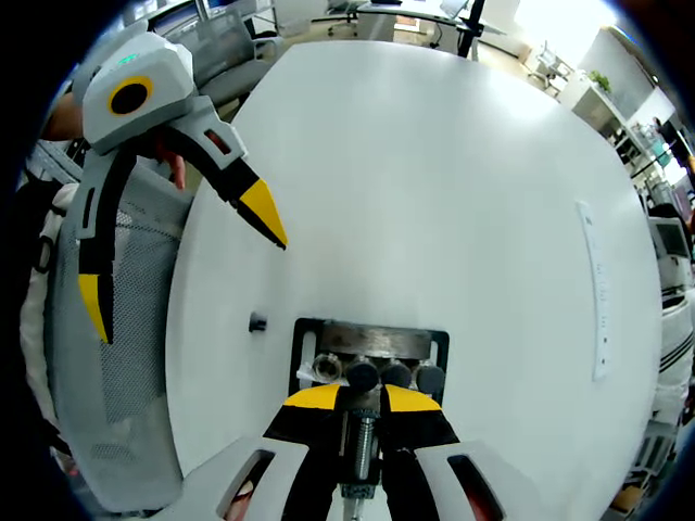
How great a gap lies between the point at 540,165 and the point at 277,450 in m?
0.449

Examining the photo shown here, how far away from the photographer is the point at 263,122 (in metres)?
0.257

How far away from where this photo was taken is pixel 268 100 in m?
0.271

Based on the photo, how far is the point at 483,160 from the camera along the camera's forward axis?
24.8 centimetres

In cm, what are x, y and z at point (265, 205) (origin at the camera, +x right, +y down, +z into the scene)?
(-6.2, -4.8, 14.1)

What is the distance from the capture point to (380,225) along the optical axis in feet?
0.726

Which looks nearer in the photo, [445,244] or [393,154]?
[445,244]

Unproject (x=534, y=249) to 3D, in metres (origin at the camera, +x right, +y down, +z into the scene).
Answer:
(0.217, -0.035, 0.221)

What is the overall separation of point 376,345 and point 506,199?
0.241 meters

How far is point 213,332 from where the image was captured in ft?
0.640

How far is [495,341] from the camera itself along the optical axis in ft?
0.649

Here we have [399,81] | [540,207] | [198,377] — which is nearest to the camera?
[198,377]

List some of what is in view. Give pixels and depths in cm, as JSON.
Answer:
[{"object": "end vial", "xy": [324, 368], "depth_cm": 14.7}]

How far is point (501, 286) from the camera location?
0.210 m

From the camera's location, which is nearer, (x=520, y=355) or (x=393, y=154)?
(x=520, y=355)

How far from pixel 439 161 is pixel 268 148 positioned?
0.213 metres

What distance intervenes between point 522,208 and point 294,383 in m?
0.329

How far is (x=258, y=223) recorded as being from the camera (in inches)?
5.66
